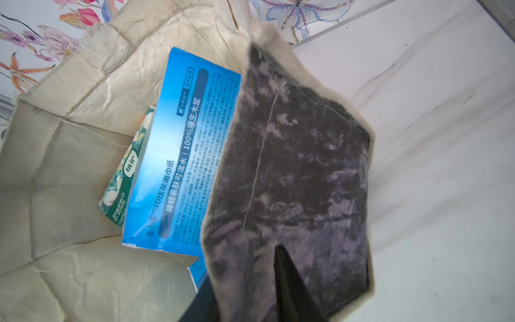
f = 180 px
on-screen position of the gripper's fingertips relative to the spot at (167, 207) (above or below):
Below
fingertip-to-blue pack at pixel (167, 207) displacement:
Left 2.3 in / up 0.0 in / forward 1.3 in
